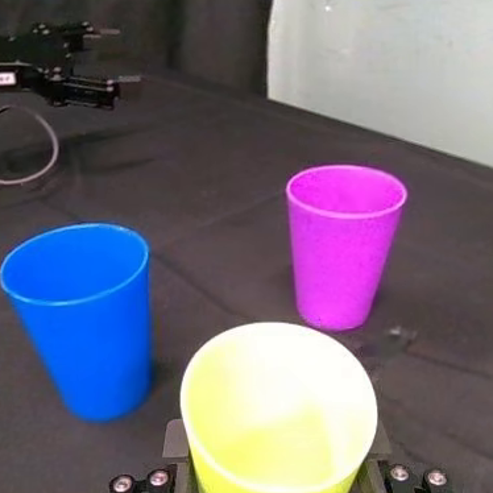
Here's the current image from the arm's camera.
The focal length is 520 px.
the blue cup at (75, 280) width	5 centimetres.
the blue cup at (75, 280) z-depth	26 centimetres.
